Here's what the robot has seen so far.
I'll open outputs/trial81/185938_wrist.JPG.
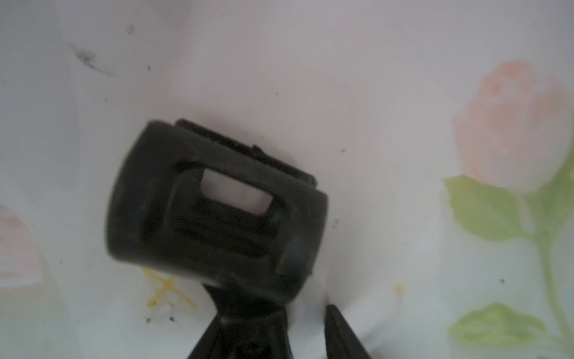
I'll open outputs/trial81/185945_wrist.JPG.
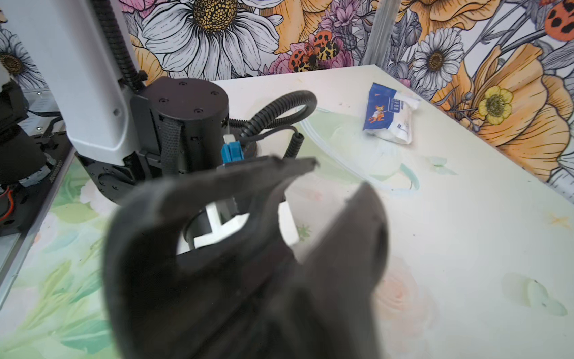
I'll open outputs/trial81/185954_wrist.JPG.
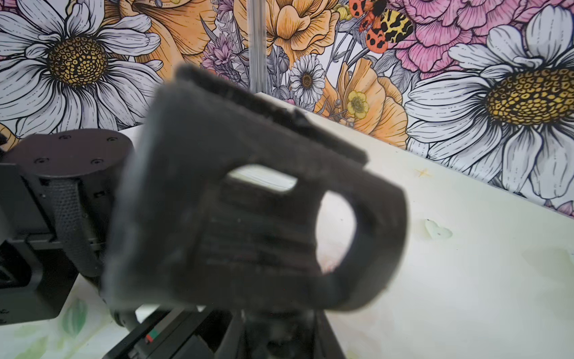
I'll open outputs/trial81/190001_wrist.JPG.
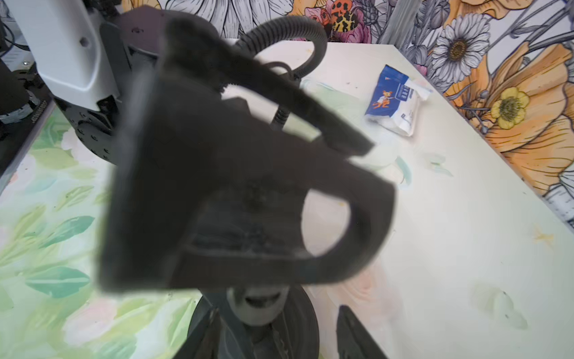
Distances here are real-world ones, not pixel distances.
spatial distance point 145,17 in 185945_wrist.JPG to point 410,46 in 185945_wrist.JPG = 624 millimetres
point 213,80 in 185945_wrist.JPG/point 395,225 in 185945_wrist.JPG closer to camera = point 395,225 in 185945_wrist.JPG
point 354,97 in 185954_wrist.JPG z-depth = 564 millimetres
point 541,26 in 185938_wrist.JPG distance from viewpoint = 76 millimetres
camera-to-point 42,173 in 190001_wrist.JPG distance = 259 millimetres
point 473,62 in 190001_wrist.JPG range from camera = 465 millimetres
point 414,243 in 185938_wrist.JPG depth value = 90 millimetres
